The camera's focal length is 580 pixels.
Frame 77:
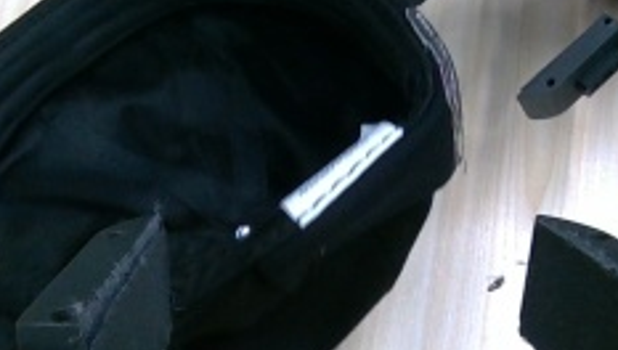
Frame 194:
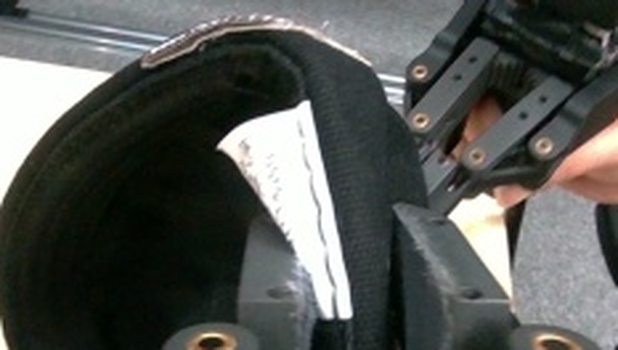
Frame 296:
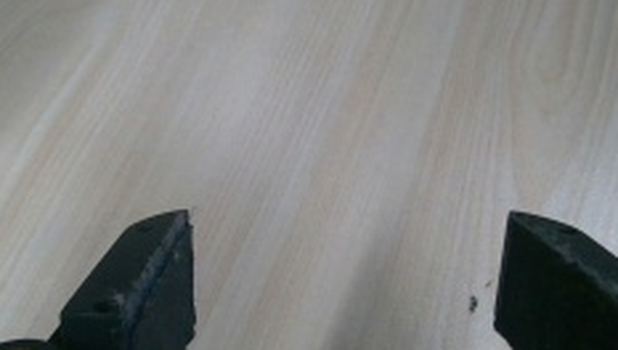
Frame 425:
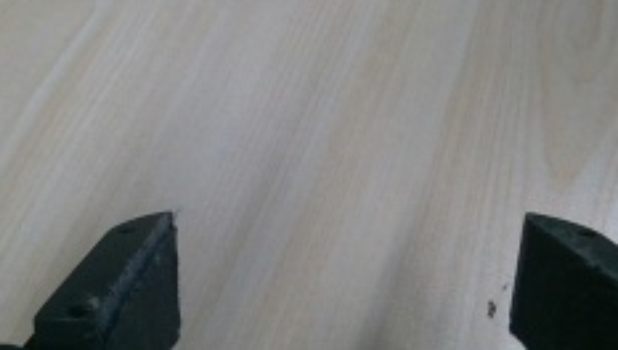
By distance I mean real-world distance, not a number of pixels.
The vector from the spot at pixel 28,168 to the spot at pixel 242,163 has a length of 6cm.
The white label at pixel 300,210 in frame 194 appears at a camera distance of 9cm.
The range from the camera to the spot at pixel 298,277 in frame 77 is 13cm.
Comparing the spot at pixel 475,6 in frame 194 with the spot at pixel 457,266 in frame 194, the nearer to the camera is the spot at pixel 457,266 in frame 194.
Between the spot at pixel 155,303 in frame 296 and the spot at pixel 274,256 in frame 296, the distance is 9cm.
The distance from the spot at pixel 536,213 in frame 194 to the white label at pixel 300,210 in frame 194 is 127cm.
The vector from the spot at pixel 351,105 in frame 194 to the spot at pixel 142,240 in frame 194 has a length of 9cm.
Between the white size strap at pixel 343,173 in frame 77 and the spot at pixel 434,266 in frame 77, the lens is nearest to the white size strap at pixel 343,173 in frame 77.
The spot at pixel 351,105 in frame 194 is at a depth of 10cm.
